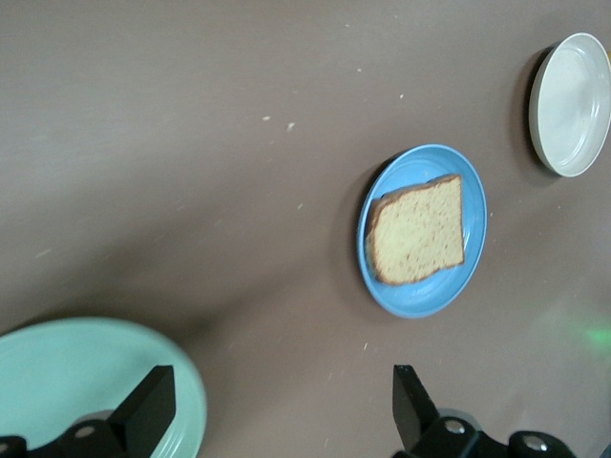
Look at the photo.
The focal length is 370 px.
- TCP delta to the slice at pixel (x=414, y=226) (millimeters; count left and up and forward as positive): [-129, 47, 256]
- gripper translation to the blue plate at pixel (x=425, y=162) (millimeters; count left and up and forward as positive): [-147, 121, 280]
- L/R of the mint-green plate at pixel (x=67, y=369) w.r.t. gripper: left
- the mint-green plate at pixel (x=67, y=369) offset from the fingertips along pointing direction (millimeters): 114
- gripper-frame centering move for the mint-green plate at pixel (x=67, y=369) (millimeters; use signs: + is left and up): [176, -54]
